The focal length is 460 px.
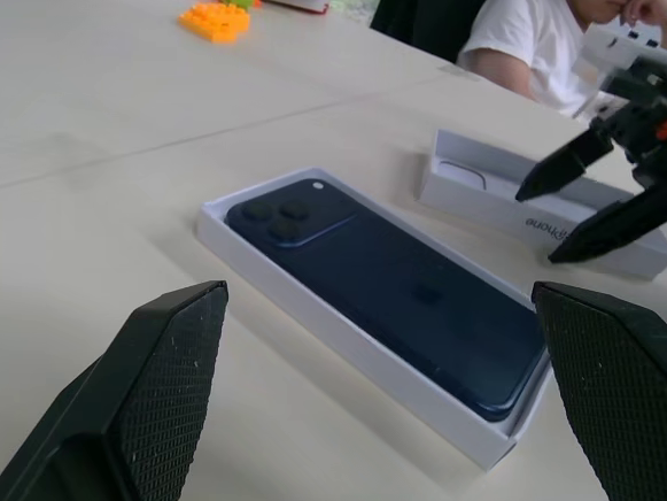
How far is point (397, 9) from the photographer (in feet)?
3.053

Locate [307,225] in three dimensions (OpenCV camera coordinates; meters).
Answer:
(-0.013, -0.013, 0.233)

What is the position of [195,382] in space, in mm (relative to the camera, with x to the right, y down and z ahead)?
(-25, 24, 83)

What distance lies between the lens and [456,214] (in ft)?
1.053

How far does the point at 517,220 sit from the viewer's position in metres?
0.313

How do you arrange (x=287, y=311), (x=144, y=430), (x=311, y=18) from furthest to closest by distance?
1. (x=311, y=18)
2. (x=287, y=311)
3. (x=144, y=430)

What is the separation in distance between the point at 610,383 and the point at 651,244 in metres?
0.289

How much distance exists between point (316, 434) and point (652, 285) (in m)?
0.280

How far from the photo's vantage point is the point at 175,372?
7.3 cm

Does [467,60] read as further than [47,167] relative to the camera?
Yes

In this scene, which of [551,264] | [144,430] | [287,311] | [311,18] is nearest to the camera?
[144,430]

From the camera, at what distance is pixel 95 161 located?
10.36 inches

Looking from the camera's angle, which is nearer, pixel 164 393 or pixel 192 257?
pixel 164 393

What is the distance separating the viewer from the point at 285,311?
0.687ft

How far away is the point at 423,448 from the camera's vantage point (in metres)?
0.174

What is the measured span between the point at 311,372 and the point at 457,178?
23.3 cm

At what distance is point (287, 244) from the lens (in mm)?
217

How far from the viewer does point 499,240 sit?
312 millimetres

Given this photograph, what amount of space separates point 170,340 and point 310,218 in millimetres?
171

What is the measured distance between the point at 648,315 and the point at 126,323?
0.086 meters

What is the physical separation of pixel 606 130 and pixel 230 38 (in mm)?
370

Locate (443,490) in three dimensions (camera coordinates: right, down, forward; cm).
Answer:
(4.0, 8.8, 16.3)

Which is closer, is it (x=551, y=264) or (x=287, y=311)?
(x=287, y=311)
